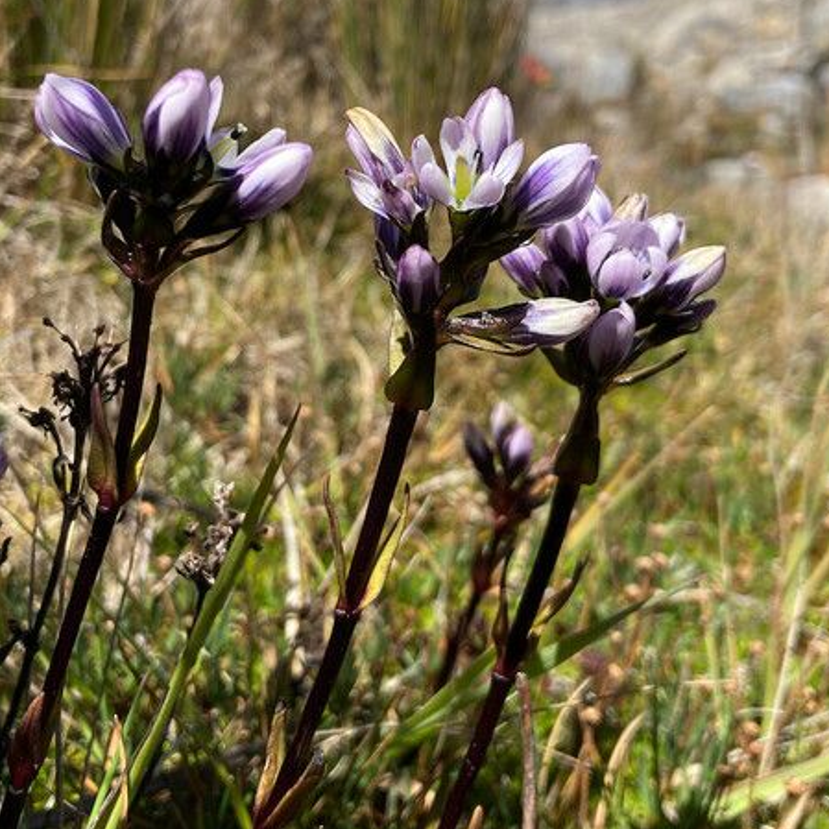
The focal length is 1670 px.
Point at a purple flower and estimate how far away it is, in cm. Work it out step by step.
Location: (619, 281)
Opposite edges: (503, 266), (709, 288)
Size in pixels = sqrt((709 - 503)^2 + (288 - 266)^2) = 207 px
Real size: about 3.8 cm
Depth = focal length * real size / size in pixels = 1670 * 3.8 / 207 = 30.7 cm
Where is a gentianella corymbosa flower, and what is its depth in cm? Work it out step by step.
Location: (473, 233)
Opposite edges: (429, 403), (469, 108)
Size in pixels = sqrt((469 - 429)^2 + (403 - 108)^2) = 298 px
Real size: about 5.0 cm
Depth = focal length * real size / size in pixels = 1670 * 5.0 / 298 = 28.0 cm
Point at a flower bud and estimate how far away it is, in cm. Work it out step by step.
Location: (527, 324)
Opposite edges: (449, 331), (597, 314)
Size in pixels = sqrt((597 - 449)^2 + (331 - 314)^2) = 149 px
Real size: about 2.5 cm
Depth = focal length * real size / size in pixels = 1670 * 2.5 / 149 = 28.0 cm
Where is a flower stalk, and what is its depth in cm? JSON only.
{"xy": [74, 602], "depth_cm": 28.4}
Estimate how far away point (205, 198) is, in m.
0.280
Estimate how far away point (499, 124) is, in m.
0.294
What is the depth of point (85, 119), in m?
0.270
